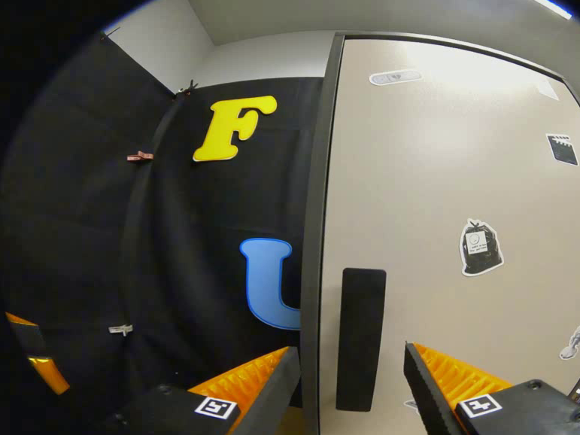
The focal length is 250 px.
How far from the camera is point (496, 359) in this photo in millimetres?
110

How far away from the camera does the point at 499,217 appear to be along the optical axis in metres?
0.142

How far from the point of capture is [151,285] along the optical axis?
0.700 m

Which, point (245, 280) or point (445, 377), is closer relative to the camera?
point (445, 377)

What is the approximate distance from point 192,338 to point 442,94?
900mm

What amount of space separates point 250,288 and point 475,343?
59.1 cm

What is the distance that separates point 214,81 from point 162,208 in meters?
0.648

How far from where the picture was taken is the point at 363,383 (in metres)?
0.136

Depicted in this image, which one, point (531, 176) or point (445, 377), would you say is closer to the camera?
point (445, 377)

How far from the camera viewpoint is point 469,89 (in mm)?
173

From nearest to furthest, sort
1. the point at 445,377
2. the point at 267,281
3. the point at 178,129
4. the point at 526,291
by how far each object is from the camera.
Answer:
the point at 445,377
the point at 526,291
the point at 267,281
the point at 178,129

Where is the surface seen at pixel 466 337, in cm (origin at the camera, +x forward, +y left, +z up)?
(12.8, -13.3, -10.7)

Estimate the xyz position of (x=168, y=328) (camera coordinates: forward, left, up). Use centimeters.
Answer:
(67.5, 44.5, -40.3)

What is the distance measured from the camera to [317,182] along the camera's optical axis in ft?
0.704

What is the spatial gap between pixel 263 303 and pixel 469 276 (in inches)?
22.65

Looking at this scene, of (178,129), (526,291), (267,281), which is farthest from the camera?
(178,129)

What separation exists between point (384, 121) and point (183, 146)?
783 mm

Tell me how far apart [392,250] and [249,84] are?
3.083 feet

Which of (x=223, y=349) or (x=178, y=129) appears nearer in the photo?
(x=223, y=349)

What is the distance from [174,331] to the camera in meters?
0.672

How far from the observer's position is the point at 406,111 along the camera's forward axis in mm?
190

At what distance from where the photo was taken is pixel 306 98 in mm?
746

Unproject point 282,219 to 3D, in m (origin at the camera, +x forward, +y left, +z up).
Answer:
(0.659, 0.021, -0.006)
